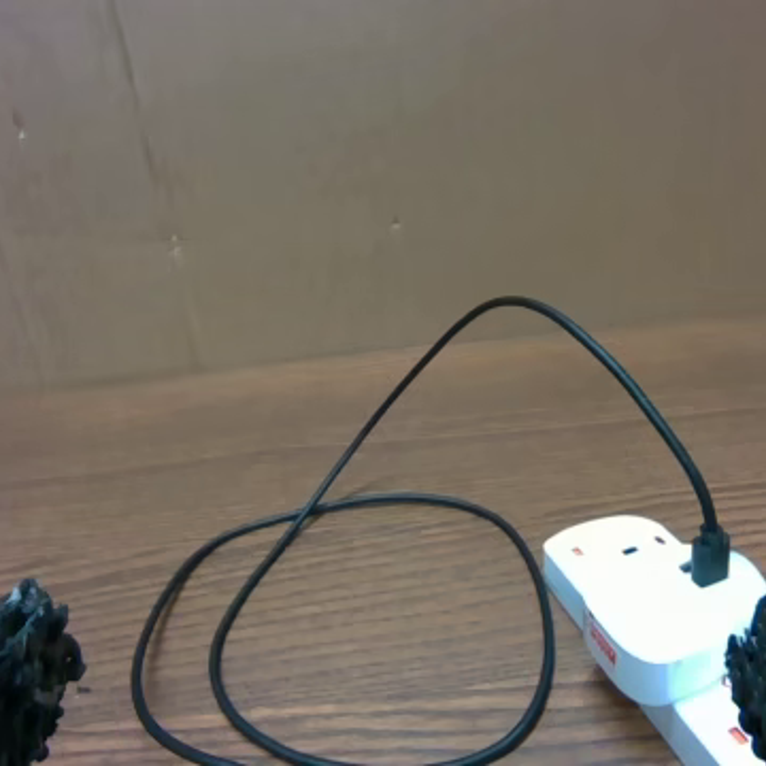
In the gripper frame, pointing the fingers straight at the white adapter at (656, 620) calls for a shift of 94 millimeters right and 126 millimeters down.
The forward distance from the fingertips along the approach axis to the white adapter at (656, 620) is 135 millimeters.
